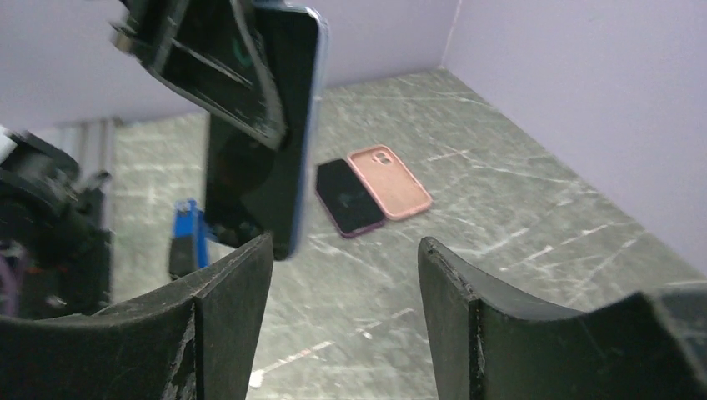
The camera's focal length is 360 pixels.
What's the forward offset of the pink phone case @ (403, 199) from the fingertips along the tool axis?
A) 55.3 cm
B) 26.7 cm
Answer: B
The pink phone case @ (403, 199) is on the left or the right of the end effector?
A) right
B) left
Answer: A
